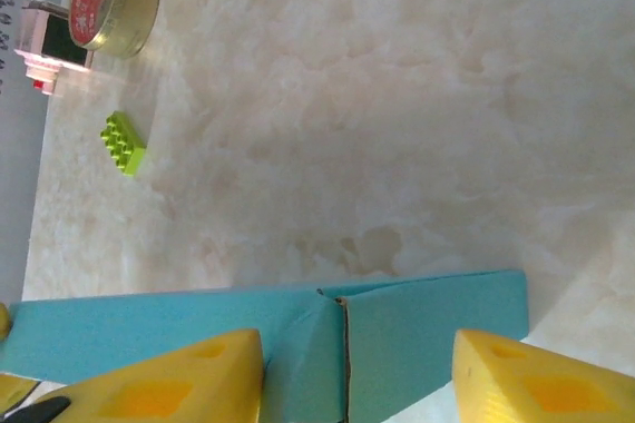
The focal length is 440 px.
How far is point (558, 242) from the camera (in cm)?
18.5
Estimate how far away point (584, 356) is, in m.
0.175
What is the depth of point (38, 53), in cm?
44.4
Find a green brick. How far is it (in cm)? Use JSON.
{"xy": [123, 141], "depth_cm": 39.6}
